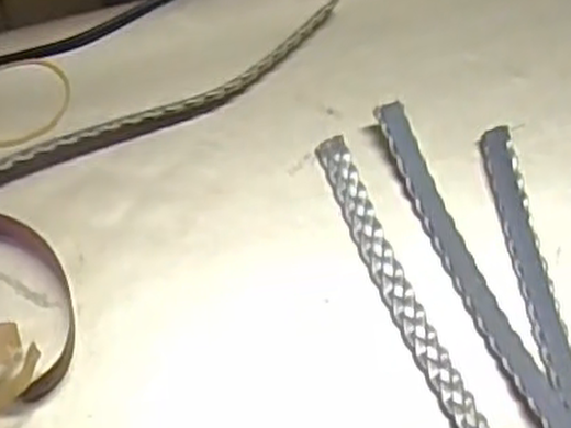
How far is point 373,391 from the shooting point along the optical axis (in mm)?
339

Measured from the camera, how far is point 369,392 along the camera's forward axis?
0.34 m

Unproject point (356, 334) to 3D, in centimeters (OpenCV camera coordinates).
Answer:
(2.8, 4.7, 34.9)

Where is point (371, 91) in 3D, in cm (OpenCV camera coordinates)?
(3.9, -5.6, 40.5)

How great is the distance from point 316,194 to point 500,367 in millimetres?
101

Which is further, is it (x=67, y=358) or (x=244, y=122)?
(x=244, y=122)

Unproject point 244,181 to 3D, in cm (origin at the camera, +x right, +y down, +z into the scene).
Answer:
(-1.8, -1.4, 37.5)

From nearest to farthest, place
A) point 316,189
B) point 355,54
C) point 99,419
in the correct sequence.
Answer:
1. point 99,419
2. point 316,189
3. point 355,54

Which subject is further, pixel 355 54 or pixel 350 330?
pixel 355 54

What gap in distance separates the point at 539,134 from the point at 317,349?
0.14 metres

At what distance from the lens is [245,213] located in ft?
1.21

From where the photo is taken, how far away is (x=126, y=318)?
0.34 m

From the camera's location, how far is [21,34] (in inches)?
15.63

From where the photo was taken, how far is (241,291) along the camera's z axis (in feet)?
1.16

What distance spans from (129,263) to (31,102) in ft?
0.29

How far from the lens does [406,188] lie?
379 mm

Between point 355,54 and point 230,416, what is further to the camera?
point 355,54

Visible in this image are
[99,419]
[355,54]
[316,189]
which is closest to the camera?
[99,419]

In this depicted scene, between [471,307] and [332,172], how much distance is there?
3.17 inches

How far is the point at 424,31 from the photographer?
42.3 centimetres

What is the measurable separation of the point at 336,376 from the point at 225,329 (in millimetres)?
47

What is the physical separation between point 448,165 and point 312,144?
0.06 meters

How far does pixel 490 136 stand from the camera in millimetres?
393
